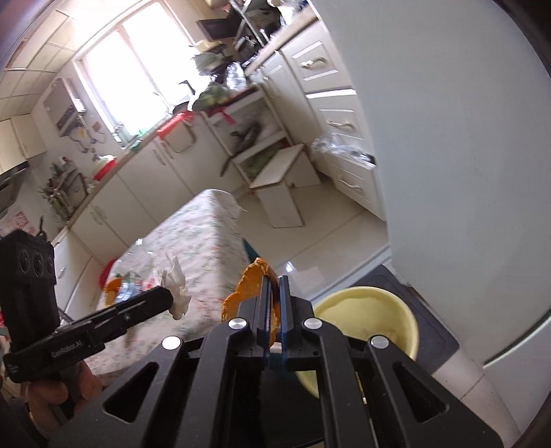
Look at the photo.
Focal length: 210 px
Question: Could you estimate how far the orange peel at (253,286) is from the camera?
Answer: 131 mm

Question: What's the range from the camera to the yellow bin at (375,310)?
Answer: 373 mm

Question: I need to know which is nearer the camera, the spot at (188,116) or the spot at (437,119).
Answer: the spot at (437,119)

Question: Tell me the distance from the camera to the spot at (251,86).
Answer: 976 mm

